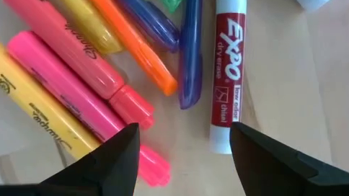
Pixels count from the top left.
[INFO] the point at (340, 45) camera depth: 5.8 inches
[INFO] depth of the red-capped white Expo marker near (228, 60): 5.2 inches
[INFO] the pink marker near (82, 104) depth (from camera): 5.2 inches
